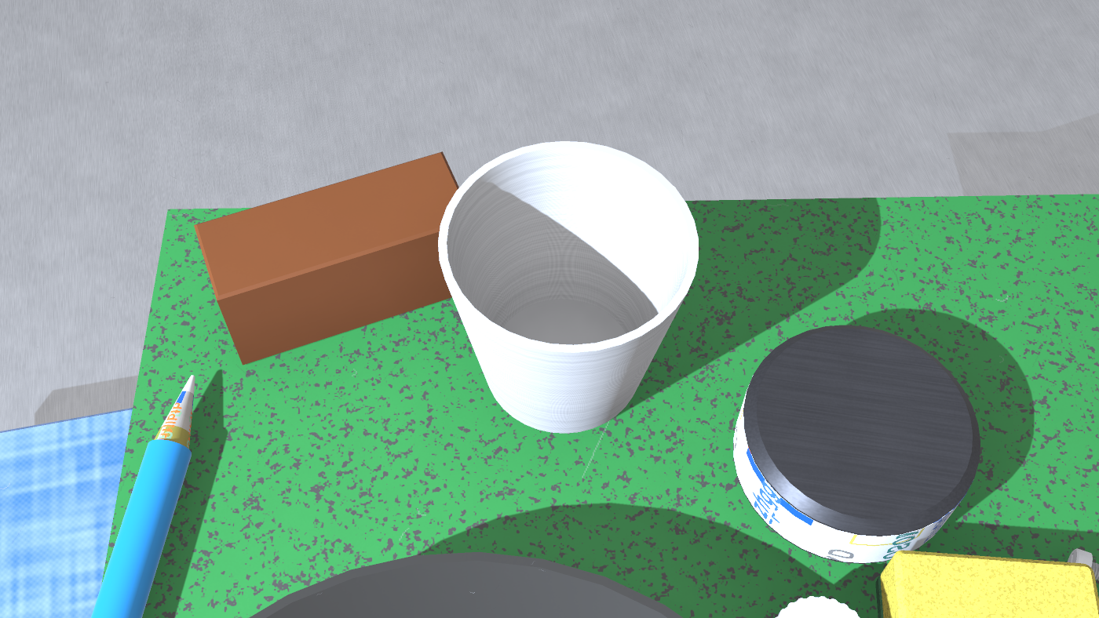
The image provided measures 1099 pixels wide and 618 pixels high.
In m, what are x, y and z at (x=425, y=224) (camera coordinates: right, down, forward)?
(-0.047, -0.032, 0.457)

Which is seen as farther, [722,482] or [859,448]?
[722,482]

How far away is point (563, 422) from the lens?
17.79 inches

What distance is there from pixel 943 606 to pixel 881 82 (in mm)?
1386

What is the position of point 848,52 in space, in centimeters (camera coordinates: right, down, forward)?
(42.6, -36.7, 171.0)

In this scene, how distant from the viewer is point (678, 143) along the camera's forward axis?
1.61 meters

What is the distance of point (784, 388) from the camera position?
0.44 metres

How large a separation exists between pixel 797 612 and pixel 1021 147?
1.38m

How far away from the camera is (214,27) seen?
5.640 ft

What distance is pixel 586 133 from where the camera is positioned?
1.62m

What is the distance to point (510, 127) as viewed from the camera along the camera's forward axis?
5.329 ft

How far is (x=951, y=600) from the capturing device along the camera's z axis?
1.315ft

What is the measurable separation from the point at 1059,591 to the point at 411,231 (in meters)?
0.26

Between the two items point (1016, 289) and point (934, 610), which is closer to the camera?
point (934, 610)

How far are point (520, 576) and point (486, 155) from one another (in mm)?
1244

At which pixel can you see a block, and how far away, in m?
(330, 257), 0.448 m

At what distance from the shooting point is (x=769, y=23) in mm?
1739

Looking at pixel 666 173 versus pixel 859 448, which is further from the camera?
pixel 666 173
